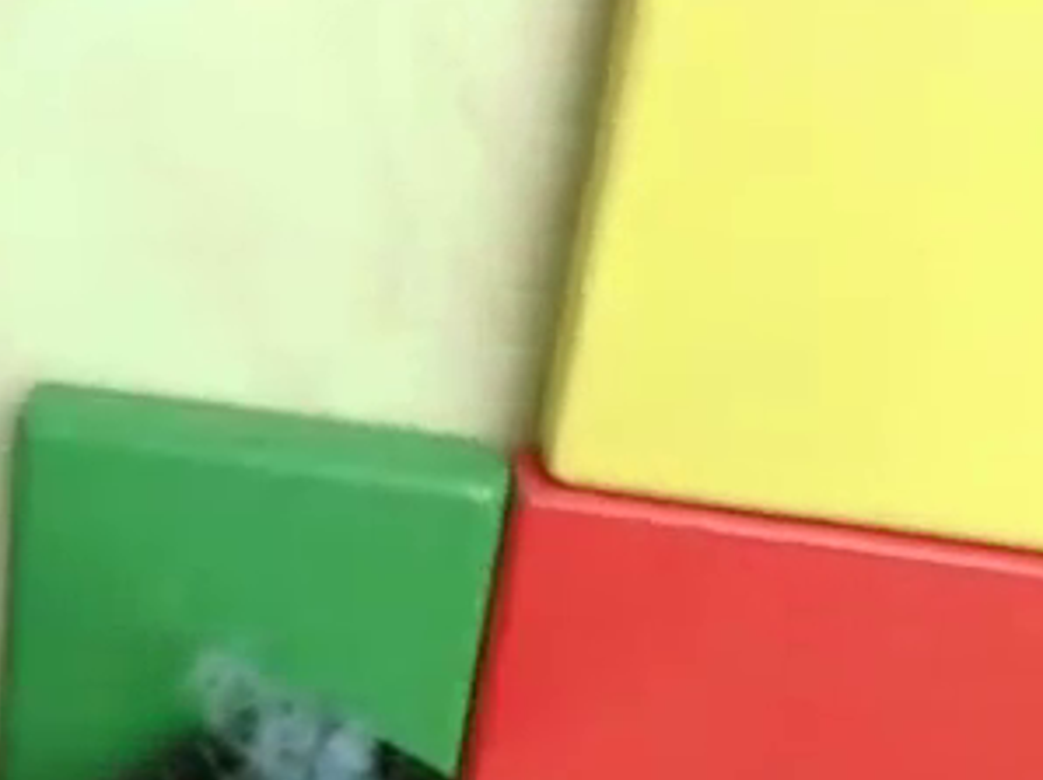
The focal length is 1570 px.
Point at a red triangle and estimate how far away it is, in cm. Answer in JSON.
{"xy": [785, 725], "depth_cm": 11.1}
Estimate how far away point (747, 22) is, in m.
0.090
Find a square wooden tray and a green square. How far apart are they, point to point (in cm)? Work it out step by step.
Square wooden tray: pixel (148, 33), depth ≈ 9.9 cm
Green square: pixel (306, 547), depth ≈ 10.6 cm
Difference across the image ≈ 3.4 cm
Depth difference = 10.6 − 9.9 = 0.7 cm
Distance = √(difference across the image² + depth difference²) = √(3.4² + 0.7²) = 3.5 cm
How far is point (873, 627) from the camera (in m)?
0.107
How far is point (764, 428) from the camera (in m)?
0.101
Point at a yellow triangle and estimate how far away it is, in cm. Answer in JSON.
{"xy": [936, 253], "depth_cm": 9.5}
